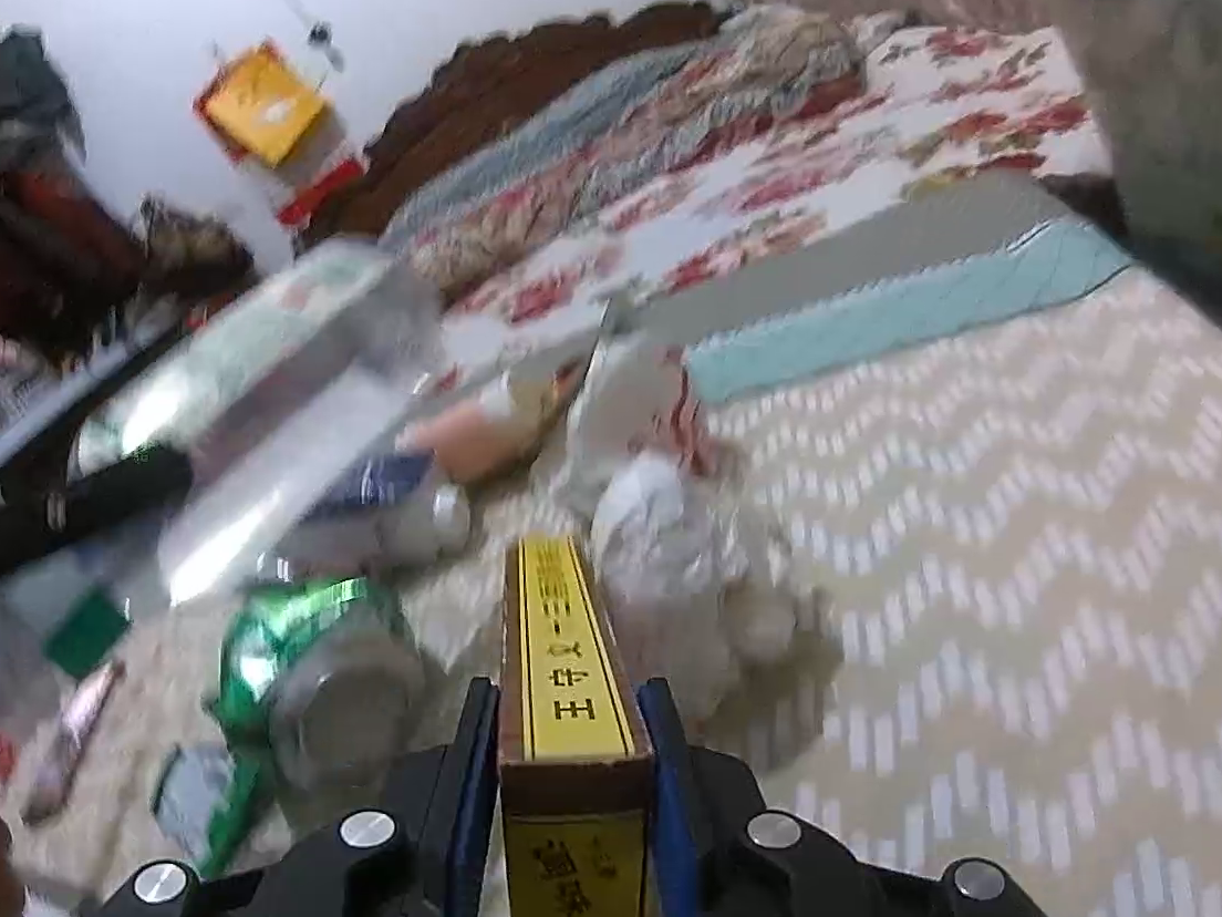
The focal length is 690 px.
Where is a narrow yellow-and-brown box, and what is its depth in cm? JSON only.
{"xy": [578, 768], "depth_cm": 9.0}
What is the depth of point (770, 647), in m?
0.18
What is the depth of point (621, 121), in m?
1.65
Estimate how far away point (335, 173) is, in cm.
203.1
